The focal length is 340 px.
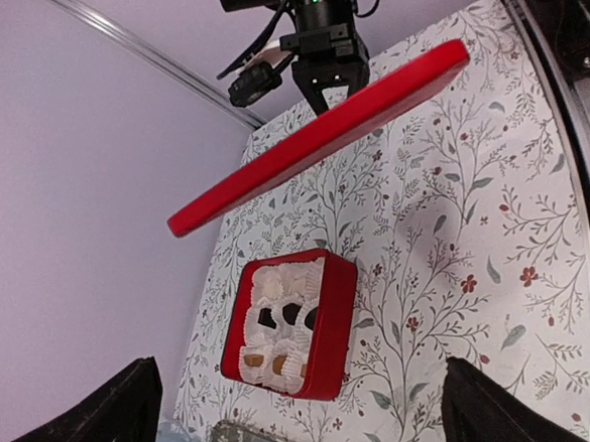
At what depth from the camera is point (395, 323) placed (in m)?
0.356

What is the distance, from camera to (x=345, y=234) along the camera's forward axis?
47.9 cm

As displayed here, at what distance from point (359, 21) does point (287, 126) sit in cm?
28.6

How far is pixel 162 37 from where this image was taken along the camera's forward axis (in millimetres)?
721

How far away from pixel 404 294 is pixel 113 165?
0.641m

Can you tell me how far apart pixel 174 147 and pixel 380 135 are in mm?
510

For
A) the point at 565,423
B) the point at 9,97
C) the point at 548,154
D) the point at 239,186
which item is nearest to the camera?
the point at 239,186

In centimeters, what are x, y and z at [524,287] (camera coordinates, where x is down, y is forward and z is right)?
(6.3, 26.3, 21.0)

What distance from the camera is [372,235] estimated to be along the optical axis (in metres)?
0.439

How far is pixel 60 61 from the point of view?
61.3cm

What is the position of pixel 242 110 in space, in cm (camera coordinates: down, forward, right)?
(-30.7, 91.4, -14.6)

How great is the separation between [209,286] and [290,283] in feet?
1.002

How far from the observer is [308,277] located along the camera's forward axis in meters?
0.467

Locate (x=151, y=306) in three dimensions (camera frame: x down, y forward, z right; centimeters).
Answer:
(18.5, 67.8, -30.5)

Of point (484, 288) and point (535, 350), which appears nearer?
point (535, 350)

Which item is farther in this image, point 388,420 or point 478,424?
point 388,420

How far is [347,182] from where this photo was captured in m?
0.523

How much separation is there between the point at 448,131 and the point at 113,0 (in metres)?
0.781

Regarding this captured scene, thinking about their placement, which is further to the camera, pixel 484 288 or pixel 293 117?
pixel 293 117

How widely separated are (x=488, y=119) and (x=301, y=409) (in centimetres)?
43.3

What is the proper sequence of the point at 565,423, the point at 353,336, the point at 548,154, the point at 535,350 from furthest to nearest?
the point at 353,336
the point at 548,154
the point at 535,350
the point at 565,423

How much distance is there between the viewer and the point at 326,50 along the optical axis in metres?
0.262

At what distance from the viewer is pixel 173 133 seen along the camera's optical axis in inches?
31.09
